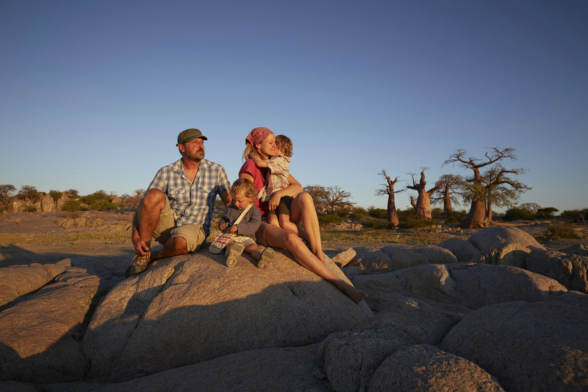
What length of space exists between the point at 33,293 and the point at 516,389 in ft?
16.6

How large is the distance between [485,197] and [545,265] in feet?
61.1

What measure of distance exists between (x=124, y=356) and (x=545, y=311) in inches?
122

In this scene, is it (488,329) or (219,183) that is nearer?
(488,329)

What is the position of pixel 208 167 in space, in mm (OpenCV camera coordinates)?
(-1191, -397, 4684)

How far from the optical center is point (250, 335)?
291cm

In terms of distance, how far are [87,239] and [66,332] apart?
13015 millimetres

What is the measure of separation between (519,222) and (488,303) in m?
26.3

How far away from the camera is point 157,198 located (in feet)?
13.6

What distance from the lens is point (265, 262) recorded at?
3.46 metres

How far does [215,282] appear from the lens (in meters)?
3.33

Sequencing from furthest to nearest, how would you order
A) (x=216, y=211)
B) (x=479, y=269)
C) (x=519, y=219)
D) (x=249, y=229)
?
(x=216, y=211), (x=519, y=219), (x=479, y=269), (x=249, y=229)

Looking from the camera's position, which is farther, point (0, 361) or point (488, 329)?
point (0, 361)

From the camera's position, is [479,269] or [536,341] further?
[479,269]

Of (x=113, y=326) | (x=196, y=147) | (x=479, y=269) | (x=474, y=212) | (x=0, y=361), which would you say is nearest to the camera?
(x=0, y=361)

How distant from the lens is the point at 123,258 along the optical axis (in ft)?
31.2

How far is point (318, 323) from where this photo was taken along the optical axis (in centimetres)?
306

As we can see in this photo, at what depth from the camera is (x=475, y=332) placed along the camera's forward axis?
6.20ft

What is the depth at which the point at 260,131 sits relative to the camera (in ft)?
14.3

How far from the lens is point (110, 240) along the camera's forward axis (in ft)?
47.3

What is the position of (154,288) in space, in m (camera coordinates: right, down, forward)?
(-1.50, 1.00, 3.64)

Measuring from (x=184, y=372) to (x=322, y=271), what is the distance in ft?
5.72

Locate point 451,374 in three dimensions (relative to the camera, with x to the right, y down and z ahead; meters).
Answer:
(0.70, 0.79, 1.50)
